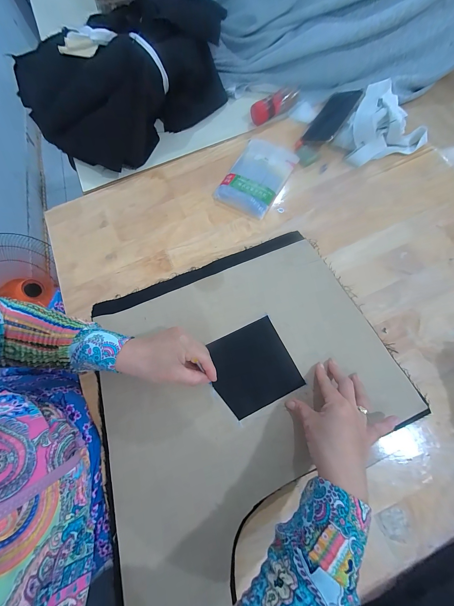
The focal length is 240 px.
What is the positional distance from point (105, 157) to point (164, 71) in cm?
21.2

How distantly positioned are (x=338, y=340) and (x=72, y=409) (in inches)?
15.94

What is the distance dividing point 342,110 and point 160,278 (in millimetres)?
503

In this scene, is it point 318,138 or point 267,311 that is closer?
point 267,311

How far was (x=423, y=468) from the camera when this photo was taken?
0.328 meters

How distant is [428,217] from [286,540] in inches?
21.41

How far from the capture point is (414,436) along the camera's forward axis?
339mm

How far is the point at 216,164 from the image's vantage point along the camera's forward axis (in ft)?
1.678

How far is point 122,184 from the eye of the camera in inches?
20.04

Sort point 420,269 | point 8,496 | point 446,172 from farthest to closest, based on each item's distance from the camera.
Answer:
point 446,172
point 420,269
point 8,496

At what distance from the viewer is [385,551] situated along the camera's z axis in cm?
30.6

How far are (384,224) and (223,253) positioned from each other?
12.01 inches

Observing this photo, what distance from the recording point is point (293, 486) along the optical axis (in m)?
0.327

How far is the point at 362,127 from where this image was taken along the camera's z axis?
1.542 feet

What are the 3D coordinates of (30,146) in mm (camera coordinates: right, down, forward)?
(-1273, -1016, 1493)

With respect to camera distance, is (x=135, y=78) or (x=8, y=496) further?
(x=135, y=78)

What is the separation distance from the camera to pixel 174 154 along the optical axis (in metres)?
0.536

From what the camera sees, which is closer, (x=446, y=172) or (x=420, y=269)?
(x=420, y=269)

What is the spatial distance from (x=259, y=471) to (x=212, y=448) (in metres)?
0.067

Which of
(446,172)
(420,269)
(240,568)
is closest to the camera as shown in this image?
(240,568)

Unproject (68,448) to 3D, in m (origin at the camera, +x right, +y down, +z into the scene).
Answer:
(-0.162, 0.147, 0.244)

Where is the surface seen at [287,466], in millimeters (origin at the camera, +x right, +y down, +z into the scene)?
(79, 214, 322)

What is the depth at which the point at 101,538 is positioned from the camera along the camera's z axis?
32.6 centimetres
